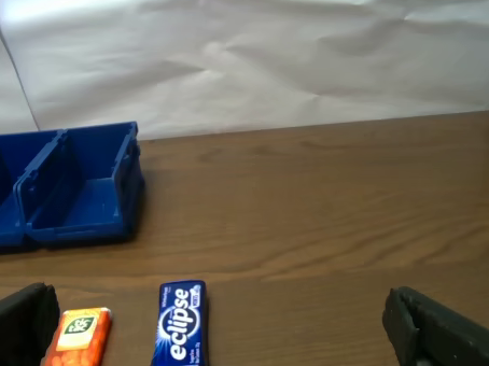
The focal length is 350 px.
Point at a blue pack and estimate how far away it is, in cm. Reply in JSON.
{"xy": [181, 324], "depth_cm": 26.0}
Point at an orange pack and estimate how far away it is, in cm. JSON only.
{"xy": [79, 342], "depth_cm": 26.0}
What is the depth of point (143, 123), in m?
0.590
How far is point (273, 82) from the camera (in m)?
0.562
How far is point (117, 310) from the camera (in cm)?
30.6
